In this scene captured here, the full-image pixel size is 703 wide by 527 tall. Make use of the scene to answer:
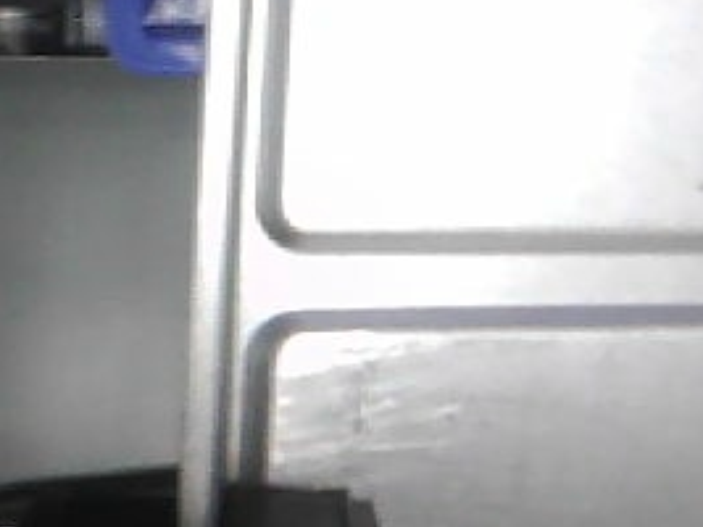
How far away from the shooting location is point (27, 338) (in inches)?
38.09

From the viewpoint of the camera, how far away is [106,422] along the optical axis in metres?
0.991

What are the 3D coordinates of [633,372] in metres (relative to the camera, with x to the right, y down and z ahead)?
(0.029, 0.012, 0.143)

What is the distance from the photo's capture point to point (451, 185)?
0.437 feet

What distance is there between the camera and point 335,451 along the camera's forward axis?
135mm

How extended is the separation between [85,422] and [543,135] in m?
0.883

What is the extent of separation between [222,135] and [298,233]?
0.044 feet

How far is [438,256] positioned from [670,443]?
0.034m

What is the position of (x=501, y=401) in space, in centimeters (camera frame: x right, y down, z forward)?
(1.6, 1.5, 14.0)

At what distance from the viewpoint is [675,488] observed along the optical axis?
148 mm

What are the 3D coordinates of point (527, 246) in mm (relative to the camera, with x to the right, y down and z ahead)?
(18, -2, 137)

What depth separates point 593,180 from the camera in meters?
0.137

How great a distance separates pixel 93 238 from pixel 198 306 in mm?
873

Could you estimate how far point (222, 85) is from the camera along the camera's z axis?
4.79 inches

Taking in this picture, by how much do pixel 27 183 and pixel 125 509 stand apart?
0.874 meters

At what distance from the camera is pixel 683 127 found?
0.139 meters

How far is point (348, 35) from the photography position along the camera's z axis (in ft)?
0.417
